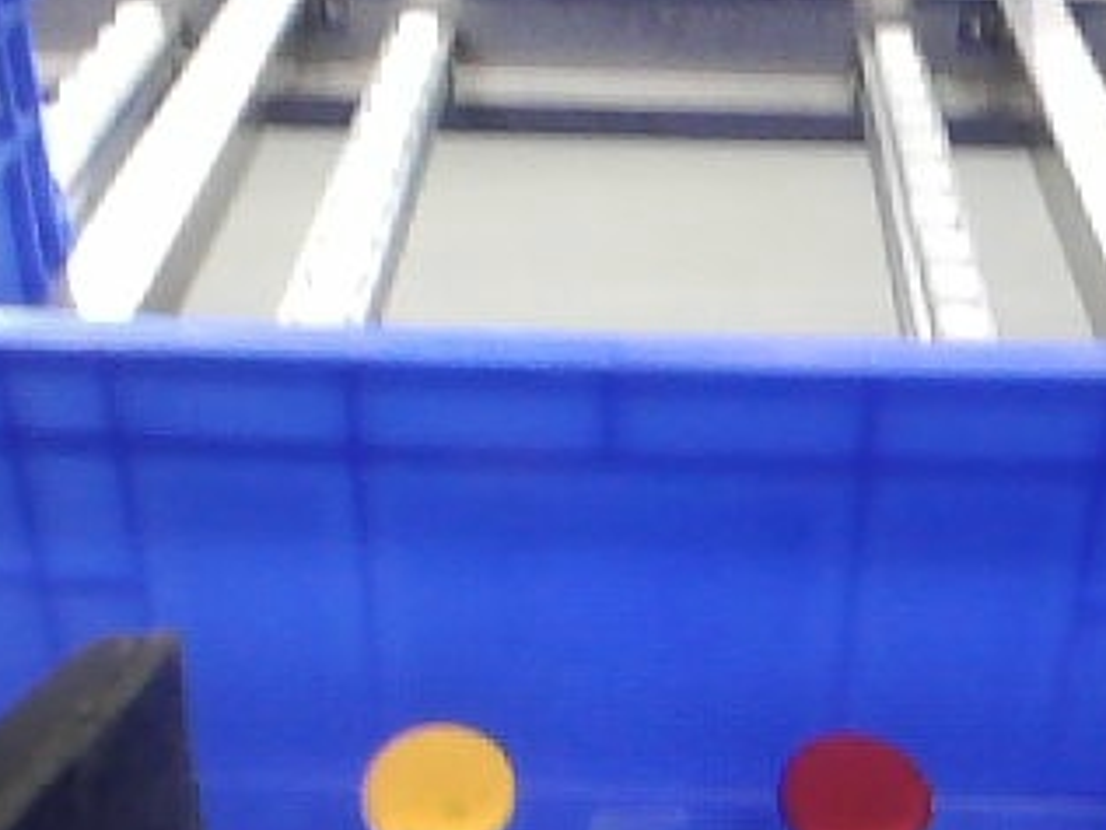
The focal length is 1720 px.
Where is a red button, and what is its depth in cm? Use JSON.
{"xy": [852, 796], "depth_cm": 44.1}
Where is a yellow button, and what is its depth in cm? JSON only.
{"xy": [442, 779], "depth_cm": 44.0}
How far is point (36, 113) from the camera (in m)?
0.744
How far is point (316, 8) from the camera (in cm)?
111.9
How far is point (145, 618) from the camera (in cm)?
50.3
